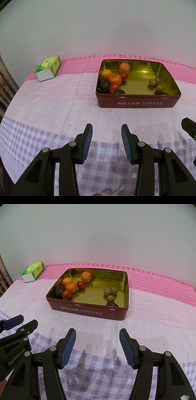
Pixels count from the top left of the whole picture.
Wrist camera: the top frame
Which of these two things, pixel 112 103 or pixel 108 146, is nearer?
pixel 108 146

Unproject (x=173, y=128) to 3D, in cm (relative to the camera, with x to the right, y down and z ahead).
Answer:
(19.0, 7.7, 17.0)

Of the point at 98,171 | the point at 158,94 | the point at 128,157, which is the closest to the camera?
the point at 128,157

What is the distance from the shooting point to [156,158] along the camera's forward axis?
0.181ft

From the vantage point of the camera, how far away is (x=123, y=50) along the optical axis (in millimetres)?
404

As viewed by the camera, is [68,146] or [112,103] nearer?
[68,146]

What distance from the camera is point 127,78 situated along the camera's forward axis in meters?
0.31

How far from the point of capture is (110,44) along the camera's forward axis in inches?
15.59

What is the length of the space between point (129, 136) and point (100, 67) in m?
0.24

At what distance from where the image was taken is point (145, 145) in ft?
0.22

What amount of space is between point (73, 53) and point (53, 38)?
6.15 inches

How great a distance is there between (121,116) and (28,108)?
1.106 feet

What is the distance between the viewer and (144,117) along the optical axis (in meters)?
0.21

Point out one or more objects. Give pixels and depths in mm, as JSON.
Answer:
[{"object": "green box", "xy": [48, 69], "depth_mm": 349}]

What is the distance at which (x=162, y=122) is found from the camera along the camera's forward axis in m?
0.19

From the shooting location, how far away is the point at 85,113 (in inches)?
9.56

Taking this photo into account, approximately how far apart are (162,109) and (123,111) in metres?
0.11

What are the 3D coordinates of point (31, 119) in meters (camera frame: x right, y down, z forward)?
(-0.229, 0.071, 0.251)
